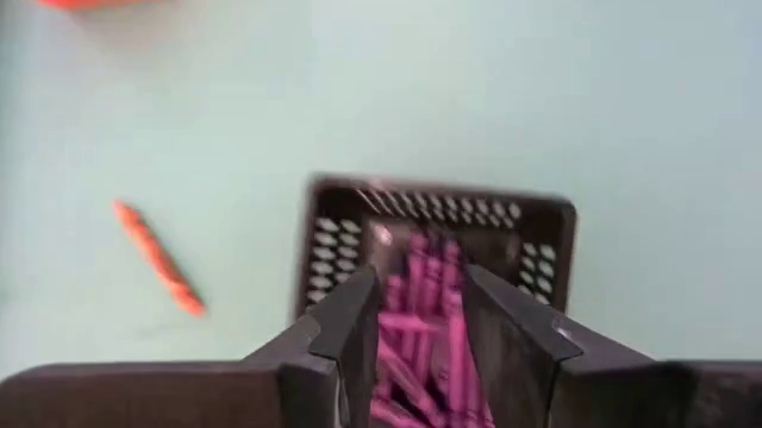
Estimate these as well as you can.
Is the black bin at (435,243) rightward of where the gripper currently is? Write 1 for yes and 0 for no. 1
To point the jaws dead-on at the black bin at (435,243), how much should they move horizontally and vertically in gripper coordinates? right 0.016m; down 0.027m
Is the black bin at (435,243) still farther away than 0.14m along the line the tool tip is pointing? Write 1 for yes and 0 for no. 0
